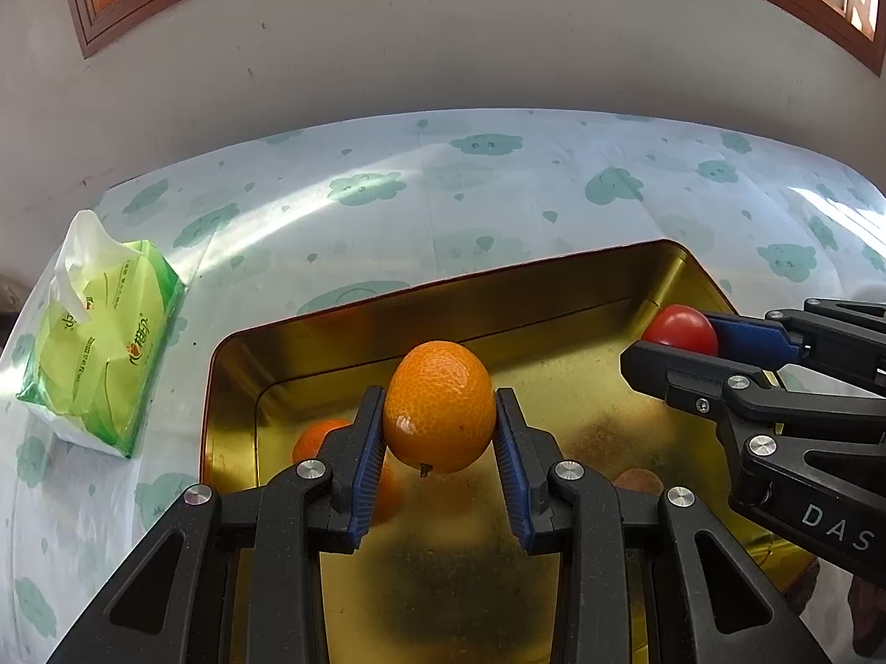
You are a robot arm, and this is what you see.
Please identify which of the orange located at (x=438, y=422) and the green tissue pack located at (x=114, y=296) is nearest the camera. The orange
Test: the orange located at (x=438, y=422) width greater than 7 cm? No
